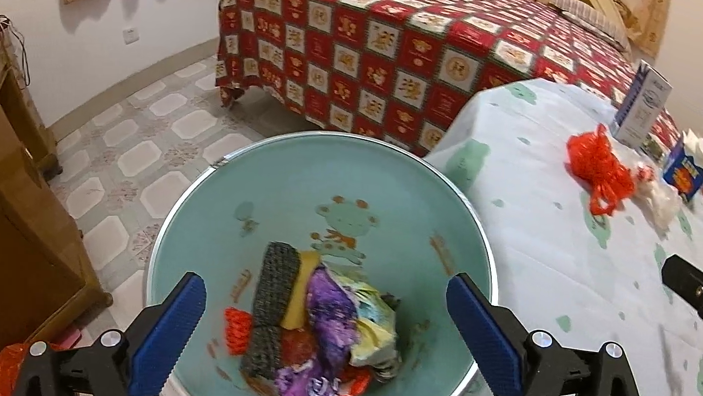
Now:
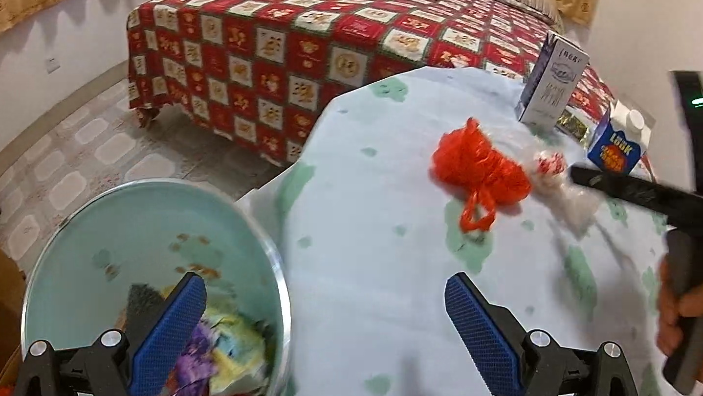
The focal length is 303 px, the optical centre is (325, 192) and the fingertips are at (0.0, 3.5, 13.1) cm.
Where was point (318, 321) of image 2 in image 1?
[522, 267]
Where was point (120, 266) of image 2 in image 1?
[259, 222]
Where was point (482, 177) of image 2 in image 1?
[604, 174]
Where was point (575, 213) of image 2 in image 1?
[660, 217]
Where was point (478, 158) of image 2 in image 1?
[603, 158]
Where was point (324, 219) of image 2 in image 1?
[508, 187]
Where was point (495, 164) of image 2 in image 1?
[612, 165]
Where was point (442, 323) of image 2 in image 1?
[594, 281]
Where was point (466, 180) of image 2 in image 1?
[592, 175]
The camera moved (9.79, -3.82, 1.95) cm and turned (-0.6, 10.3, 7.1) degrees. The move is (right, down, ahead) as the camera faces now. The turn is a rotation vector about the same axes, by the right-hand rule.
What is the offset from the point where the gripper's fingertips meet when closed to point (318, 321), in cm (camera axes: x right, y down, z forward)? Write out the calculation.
Match in image 1: (522, 267)
Lens distortion: too large to triangulate
Estimated depth: about 15.2 cm
Right of the camera: about -0.3 cm
Down from the camera: about 6.9 cm
From the fingertips = (right, down, depth) - fingertips = (-0.3, 6.9, 15.2) - (0.0, 3.5, 13.1) = (-0.3, 3.4, 2.1) cm
Between the fingers? no
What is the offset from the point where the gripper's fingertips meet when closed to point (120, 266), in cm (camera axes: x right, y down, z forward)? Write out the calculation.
Match in image 1: (259, 222)
Lens distortion: too large to triangulate
Estimated depth: about 24.4 cm
Right of the camera: about -20.4 cm
Down from the camera: about 7.3 cm
From the fingertips = (right, down, depth) - fingertips = (-20.4, 7.3, 24.4) - (0.0, 3.5, 13.1) = (-20.4, 3.8, 11.3) cm
Between the fingers? no
